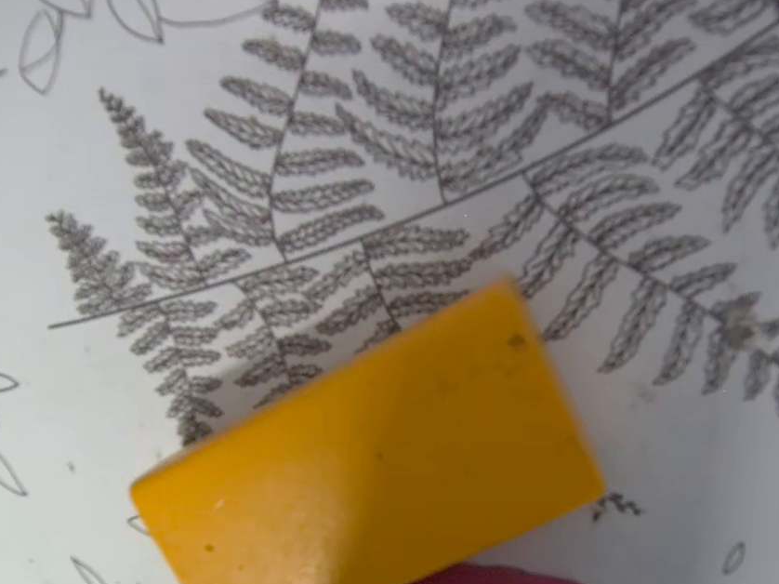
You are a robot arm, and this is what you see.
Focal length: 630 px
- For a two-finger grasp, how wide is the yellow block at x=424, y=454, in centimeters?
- 2.9 centimeters
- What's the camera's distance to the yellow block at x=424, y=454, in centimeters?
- 8.2 centimeters
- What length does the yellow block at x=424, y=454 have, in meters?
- 0.060 meters
